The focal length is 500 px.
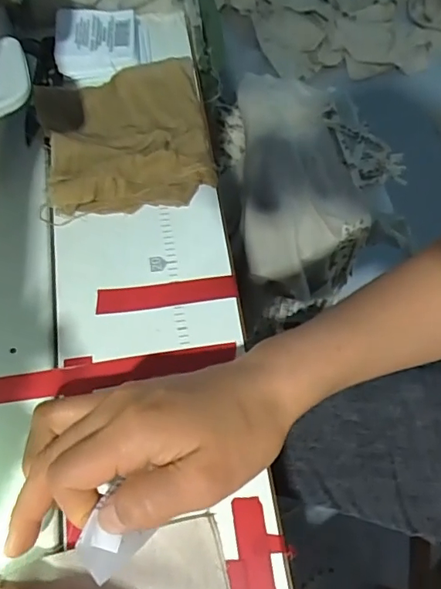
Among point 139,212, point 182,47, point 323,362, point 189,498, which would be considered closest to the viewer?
point 189,498

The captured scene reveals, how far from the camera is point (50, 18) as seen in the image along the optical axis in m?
0.423

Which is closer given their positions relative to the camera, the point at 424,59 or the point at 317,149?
the point at 317,149

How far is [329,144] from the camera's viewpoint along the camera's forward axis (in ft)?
2.541

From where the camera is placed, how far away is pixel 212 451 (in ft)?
0.747

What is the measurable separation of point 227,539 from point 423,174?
51.47 inches

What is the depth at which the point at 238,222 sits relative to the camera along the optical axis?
69.5 centimetres

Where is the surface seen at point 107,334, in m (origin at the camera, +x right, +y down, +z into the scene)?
(-0.073, 0.026, 0.323)

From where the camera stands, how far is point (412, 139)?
4.615 feet

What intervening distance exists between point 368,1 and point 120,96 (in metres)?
1.513

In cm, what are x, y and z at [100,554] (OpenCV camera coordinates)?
(-5.7, 12.3, 23.5)

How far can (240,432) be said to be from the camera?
23.8 cm

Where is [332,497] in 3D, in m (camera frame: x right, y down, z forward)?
(0.107, 0.194, 0.476)

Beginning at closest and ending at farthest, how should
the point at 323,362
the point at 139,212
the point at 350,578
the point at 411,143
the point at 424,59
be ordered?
the point at 323,362, the point at 139,212, the point at 350,578, the point at 411,143, the point at 424,59

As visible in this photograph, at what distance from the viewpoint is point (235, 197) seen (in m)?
0.682

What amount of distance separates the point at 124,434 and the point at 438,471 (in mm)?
349

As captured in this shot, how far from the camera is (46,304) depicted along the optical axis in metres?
0.330

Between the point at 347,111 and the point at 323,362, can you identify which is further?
the point at 347,111

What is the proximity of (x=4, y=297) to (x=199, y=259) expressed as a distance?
0.510 ft

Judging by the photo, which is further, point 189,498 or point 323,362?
point 323,362

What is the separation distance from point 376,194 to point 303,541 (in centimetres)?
64.7

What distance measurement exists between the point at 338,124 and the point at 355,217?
17.5cm

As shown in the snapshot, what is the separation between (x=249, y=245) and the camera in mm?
706
